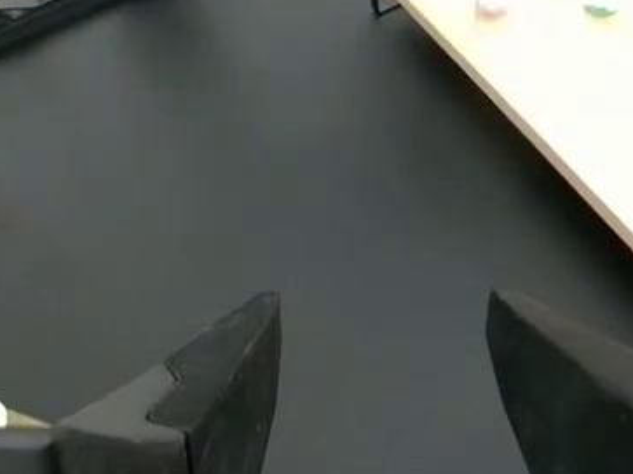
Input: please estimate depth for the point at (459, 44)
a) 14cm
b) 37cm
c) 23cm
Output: b
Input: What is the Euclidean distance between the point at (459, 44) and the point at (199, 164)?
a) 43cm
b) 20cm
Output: b
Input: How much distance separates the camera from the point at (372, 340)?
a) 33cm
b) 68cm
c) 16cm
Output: a
